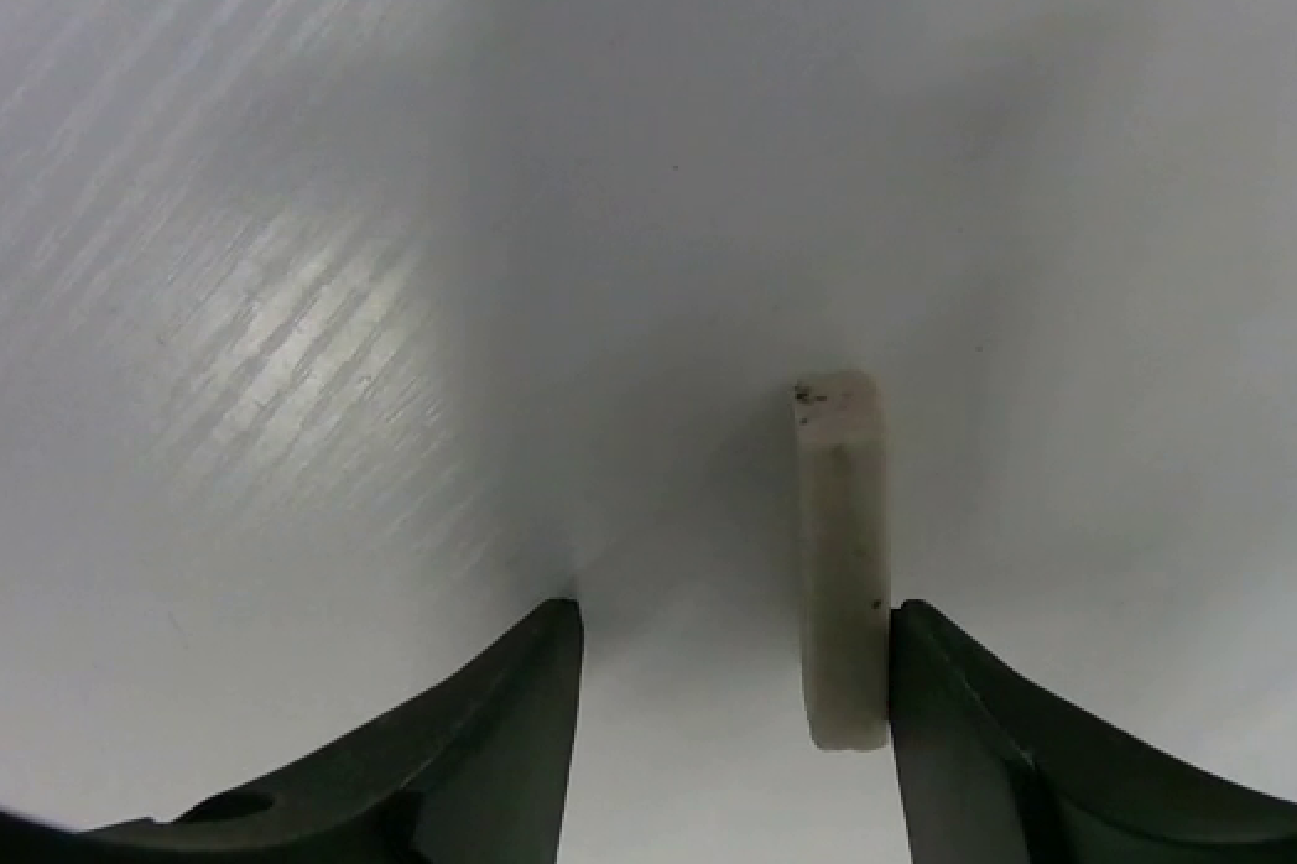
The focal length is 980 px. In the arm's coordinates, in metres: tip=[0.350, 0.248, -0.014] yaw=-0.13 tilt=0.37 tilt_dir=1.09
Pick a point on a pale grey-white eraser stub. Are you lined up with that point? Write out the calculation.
Pale grey-white eraser stub: at (840, 434)
Spot straight below the gripper: (725, 619)
Offset right in the image ≈ 0.014 m
Offset up in the image ≈ 0.035 m
Image right, in the arm's axes = (cos(yaw), sin(yaw)) = (cos(-0.13), sin(-0.13)) = (0.992, -0.130)
Image up, in the arm's axes = (-sin(yaw), cos(yaw)) = (0.130, 0.992)
Move = offset right · image right + offset up · image up = 0.014 · (0.992, -0.130) + 0.035 · (0.130, 0.992) = (0.018, 0.033) m
Goal = tip + move = (0.350, 0.248) + (0.018, 0.033) = (0.368, 0.281) m
Distance to move = √(0.018² + 0.033²) = 0.038 m
Lined up (within 0.02 m)? 0.038 ≥ 0.02, so no
